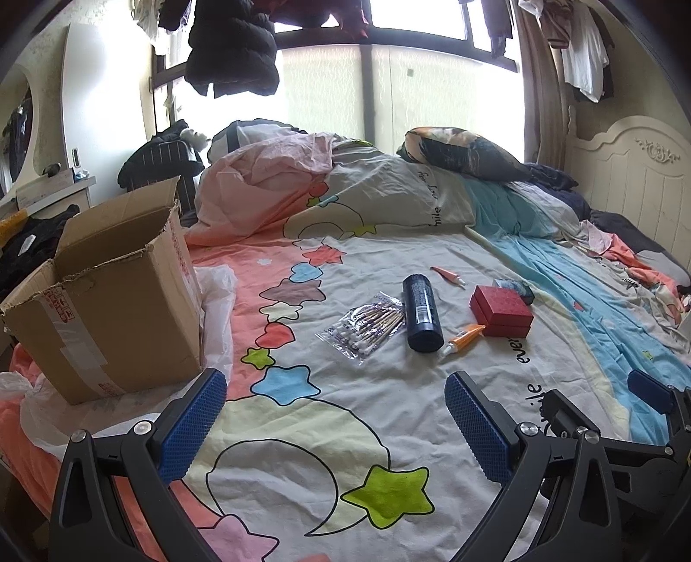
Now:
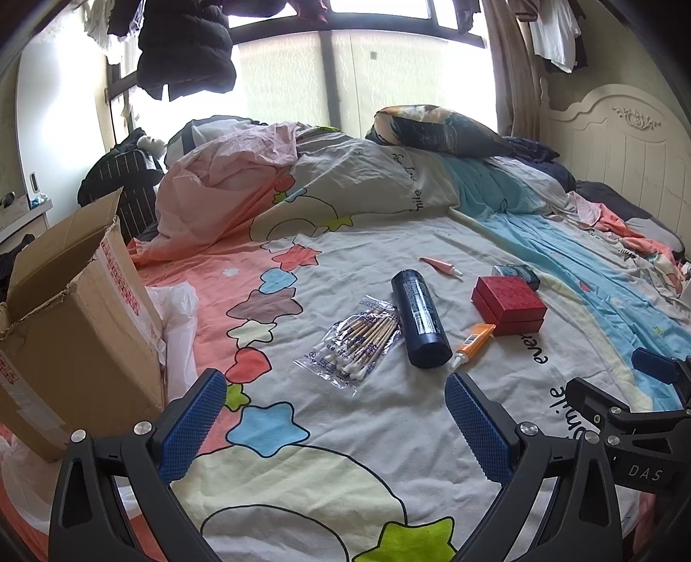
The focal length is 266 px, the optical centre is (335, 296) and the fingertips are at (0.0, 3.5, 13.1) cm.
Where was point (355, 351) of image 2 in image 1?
[365, 332]
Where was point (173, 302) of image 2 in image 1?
[215, 280]
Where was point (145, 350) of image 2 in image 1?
[192, 312]
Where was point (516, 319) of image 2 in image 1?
[504, 322]
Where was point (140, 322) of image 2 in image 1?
[190, 289]
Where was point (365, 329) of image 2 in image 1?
[375, 317]
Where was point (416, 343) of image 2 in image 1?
[414, 330]
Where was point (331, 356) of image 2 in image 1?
[346, 332]
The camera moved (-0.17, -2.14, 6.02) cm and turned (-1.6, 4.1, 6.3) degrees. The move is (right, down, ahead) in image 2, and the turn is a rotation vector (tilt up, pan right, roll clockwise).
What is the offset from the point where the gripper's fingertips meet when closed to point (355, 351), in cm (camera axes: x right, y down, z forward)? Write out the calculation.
Match in image 1: (365, 332)
Lens distortion: small
Corrected for the turn = (365, 332) rotated by (1.6, -4.1, -6.3) degrees = (349, 322)
Disparity in y = 322 − 351 = -29 px
Pixels from centre = 322 − 296 = 26 px
Depth = (focal length × move down − pixels from centre × move ahead) ÷ disparity = (266 × (-2.14) − 26 × 6.02) ÷ (-29) = (-569.24 − 156.52) ÷ (-29) = -725.76 ÷ (-29) = 25.0 cm
Right of the camera ≈ 2.0 cm
Down from the camera ≈ 5.3 cm
From the fingertips = (right, down, depth) − fingertips = (2.0, 5.3, 25.0) − (0.0, 3.5, 13.1) = (2.0, 1.8, 11.9) cm
Would closing now pinch that exact spot? no
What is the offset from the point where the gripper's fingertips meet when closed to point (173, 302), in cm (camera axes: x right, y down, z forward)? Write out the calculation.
Match in image 1: (215, 280)
Lens distortion: too large to triangulate
Depth ≈ 29.8 cm
Right of the camera ≈ -20.8 cm
Down from the camera ≈ 0.8 cm
From the fingertips = (right, down, depth) − fingertips = (-20.8, 0.8, 29.8) − (0.0, 3.5, 13.1) = (-20.8, -2.7, 16.7) cm
Would closing now pinch that exact spot? no
